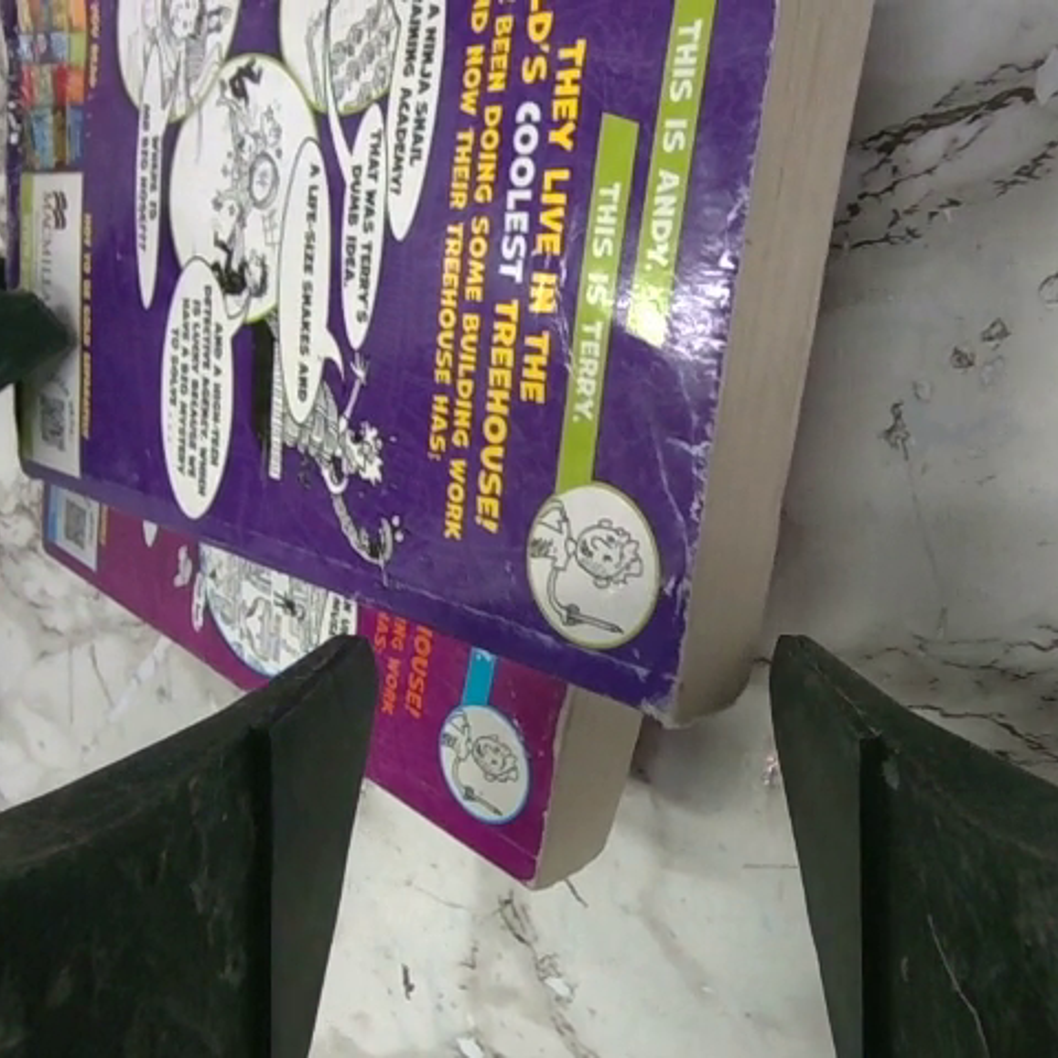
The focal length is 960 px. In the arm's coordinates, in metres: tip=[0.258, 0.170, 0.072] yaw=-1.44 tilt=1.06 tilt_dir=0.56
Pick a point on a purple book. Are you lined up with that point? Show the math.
Purple book: at (419, 230)
Where the gripper would land if lowered straight down: (567, 653)
Gap right in the picture: about -0.019 m
Gap up in the picture: about 0.067 m
Picture right, in the arm's axes = (cos(yaw), sin(yaw)) = (cos(-1.44), sin(-1.44)) = (0.130, -0.991)
Picture up, in the arm's axes = (-sin(yaw), cos(yaw)) = (0.991, 0.130)
Move = gap right * picture right + gap up * picture up = -0.019 * (0.130, -0.991) + 0.067 * (0.991, 0.130) = (0.064, 0.028) m
Target = tip + move = (0.258, 0.170) + (0.064, 0.028) = (0.322, 0.198) m
Length of the move = sqrt(0.064^2 + 0.028^2) = 0.070 m
Lined up (within 0.02 m)? 0.070 >= 0.02, so no
